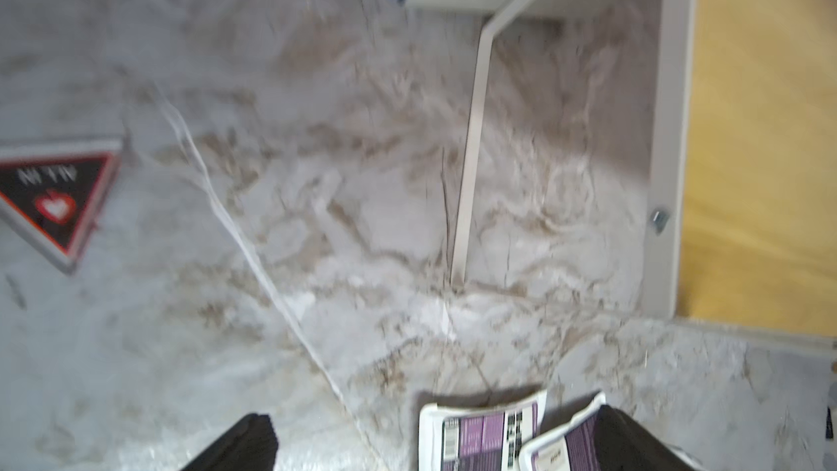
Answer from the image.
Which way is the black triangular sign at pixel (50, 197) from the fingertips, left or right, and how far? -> 20.0 cm left
